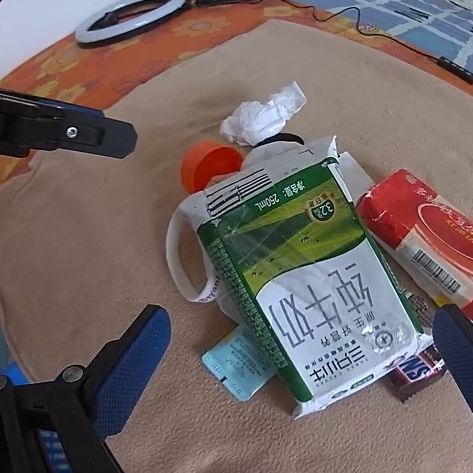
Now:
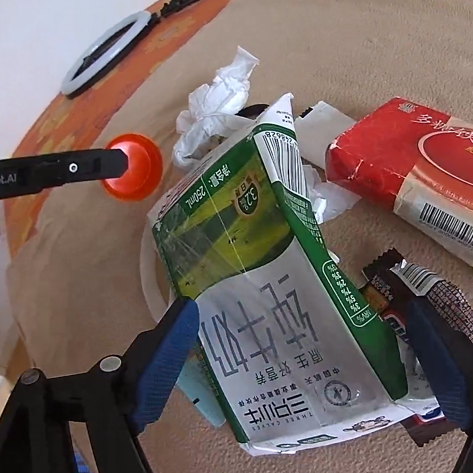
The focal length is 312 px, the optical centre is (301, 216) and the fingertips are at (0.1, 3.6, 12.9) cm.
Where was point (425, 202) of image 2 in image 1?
[419, 249]
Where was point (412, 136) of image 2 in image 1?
[414, 202]
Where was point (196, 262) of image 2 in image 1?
[265, 255]
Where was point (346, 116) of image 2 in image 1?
[362, 169]
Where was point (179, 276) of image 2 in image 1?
[244, 267]
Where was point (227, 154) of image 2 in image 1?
[300, 173]
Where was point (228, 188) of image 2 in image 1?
[302, 199]
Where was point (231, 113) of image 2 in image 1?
[270, 133]
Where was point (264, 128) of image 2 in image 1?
[333, 161]
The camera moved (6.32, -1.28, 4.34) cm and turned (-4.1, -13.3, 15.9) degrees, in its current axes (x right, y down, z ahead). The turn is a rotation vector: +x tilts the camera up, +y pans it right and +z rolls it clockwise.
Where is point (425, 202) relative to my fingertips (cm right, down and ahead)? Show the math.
In image 1: (419, 249)
Lens distortion: small
Without the rotation = (419, 249) rotated by (4.1, 13.3, -15.9) degrees = (513, 181)
Parallax in x = 513 − 425 = 88 px
Pixels from centre = 513 − 301 = 212 px
Depth = (focal length × move right − pixels from centre × move ahead) ÷ parallax = (312 × 6.32 − 212 × 4.34) ÷ 88 = (1971.84 − 920.08) ÷ 88 = 1051.76 ÷ 88 = 12.0 cm
Right of the camera ≈ 5.0 cm
Down from the camera ≈ -0.5 cm
From the fingertips = (right, down, depth) − fingertips = (5.0, -0.5, 12.0) − (0.1, 3.6, 12.9) = (4.9, -4.1, -0.9) cm
Is that point where the fingertips would close? no
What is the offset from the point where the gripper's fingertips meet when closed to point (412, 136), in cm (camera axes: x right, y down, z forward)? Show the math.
In image 1: (414, 202)
Lens distortion: noticeable, but triangulation still works here
Without the rotation = (414, 202) rotated by (4.1, 13.3, -15.9) degrees = (493, 131)
Parallax in x = 493 − 412 = 81 px
Pixels from centre = 493 − 301 = 192 px
Depth = (focal length × move right − pixels from centre × move ahead) ÷ parallax = (312 × 6.32 − 192 × 4.34) ÷ 81 = (1971.84 − 833.28) ÷ 81 = 1138.56 ÷ 81 = 14.1 cm
Right of the camera ≈ 5.4 cm
Down from the camera ≈ -3.8 cm
From the fingertips = (right, down, depth) − fingertips = (5.4, -3.8, 14.1) − (0.1, 3.6, 12.9) = (5.3, -7.4, 1.2) cm
Is that point where the fingertips would close? no
